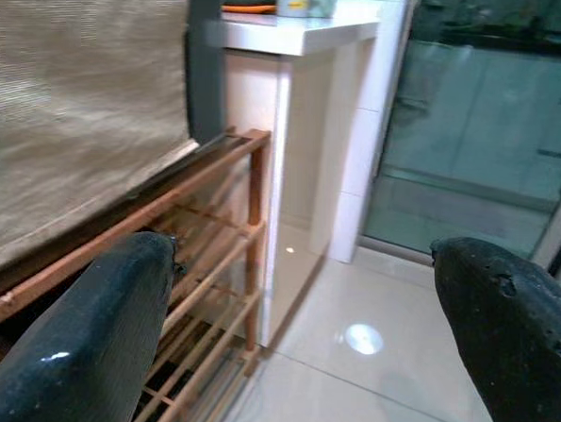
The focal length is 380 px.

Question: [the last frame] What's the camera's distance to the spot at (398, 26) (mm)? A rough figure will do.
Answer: 956 mm

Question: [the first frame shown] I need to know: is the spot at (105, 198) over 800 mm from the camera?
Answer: nope

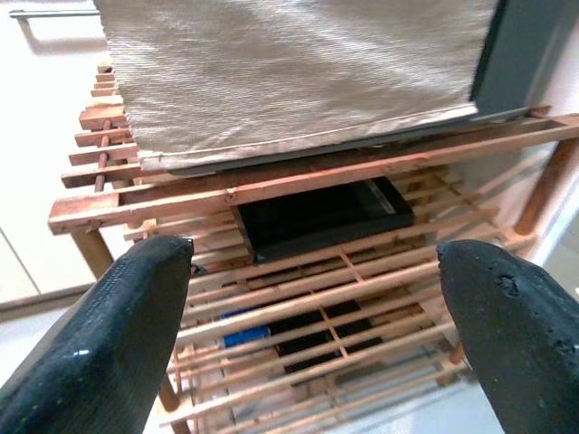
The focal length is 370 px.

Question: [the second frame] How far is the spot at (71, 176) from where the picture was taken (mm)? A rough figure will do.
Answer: 355 mm

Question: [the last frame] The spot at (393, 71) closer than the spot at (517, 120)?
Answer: yep

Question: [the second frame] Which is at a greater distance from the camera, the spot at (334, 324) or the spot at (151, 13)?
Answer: the spot at (334, 324)

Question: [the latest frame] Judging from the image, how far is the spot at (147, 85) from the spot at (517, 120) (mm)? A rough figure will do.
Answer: 411 mm

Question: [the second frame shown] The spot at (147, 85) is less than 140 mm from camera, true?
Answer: nope

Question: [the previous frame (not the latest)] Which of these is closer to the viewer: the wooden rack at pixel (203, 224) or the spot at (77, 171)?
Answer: the spot at (77, 171)

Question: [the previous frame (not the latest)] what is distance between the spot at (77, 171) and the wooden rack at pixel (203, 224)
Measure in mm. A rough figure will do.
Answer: 430 mm

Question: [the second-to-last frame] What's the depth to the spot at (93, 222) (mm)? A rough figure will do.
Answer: 371 mm

